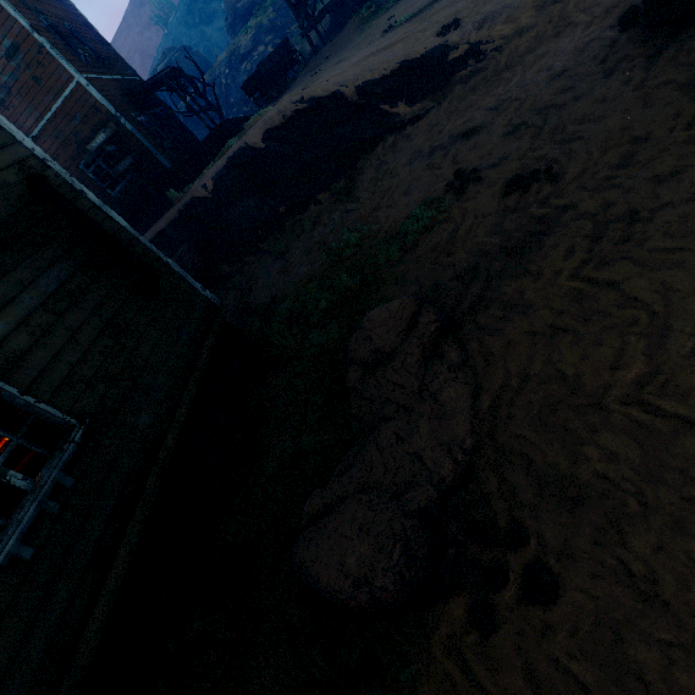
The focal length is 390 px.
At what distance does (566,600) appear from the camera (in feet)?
7.23

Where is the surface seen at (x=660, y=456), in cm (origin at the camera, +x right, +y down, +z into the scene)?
(189, 66, 237)

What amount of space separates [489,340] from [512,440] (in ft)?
3.65

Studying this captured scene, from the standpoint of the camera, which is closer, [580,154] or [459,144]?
[580,154]

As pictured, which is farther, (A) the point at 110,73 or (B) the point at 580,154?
(A) the point at 110,73

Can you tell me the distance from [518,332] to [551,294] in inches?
18.8

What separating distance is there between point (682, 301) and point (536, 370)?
109cm

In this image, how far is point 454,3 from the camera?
1162cm

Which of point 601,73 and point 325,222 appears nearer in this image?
point 601,73

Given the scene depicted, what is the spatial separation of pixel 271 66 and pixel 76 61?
8.76m

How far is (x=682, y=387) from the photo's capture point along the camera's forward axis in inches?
98.7

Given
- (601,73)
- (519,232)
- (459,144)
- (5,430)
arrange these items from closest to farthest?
1. (5,430)
2. (519,232)
3. (601,73)
4. (459,144)

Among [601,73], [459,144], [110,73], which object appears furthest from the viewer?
[110,73]

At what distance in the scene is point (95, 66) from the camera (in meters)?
16.3

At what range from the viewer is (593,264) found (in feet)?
11.7

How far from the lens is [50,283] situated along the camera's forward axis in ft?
15.0

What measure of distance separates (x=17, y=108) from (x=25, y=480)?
17800mm

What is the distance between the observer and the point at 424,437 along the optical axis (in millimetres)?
3376

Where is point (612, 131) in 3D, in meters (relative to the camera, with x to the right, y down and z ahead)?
(3.12, -2.54, 4.64)

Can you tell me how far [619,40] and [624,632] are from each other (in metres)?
7.59

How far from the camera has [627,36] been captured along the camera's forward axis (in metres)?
5.78

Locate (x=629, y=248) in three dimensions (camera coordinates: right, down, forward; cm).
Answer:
(248, -87, 345)

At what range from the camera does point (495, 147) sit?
247 inches
